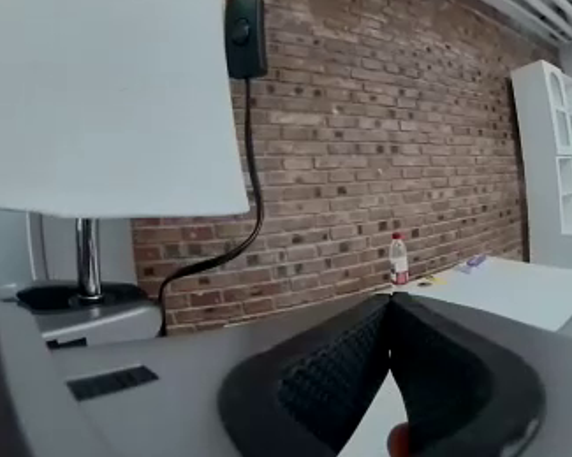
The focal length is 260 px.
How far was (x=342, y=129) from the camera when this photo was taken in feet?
3.41

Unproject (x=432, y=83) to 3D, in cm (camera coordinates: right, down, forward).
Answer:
(71.9, -74.8, 108.6)

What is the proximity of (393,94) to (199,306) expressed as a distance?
1.20 m

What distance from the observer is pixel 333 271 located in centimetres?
110.6

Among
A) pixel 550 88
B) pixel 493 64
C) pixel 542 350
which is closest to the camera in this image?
pixel 542 350

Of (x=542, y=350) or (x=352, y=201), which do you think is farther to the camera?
(x=352, y=201)

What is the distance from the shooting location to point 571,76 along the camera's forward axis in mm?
1220

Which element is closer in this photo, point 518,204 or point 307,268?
point 307,268

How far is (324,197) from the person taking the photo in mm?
1064

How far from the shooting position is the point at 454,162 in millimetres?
1163

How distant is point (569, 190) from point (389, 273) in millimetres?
1352

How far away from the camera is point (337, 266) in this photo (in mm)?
1105

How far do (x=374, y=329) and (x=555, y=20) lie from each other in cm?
275.6

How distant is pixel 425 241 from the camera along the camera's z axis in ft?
3.86

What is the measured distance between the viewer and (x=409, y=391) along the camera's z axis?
0.09 meters

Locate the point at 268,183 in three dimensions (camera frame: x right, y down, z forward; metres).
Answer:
(-0.068, -0.163, 1.018)

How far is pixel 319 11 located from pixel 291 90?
1.385 feet

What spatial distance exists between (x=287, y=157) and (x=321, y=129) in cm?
18.0

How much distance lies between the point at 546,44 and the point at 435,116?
1986mm

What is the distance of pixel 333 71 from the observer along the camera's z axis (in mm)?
996

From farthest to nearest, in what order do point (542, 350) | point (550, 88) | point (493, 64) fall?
point (493, 64) → point (550, 88) → point (542, 350)

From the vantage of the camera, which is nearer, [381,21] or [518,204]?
[381,21]

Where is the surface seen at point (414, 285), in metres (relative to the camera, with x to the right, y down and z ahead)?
(0.485, 0.247, 0.984)
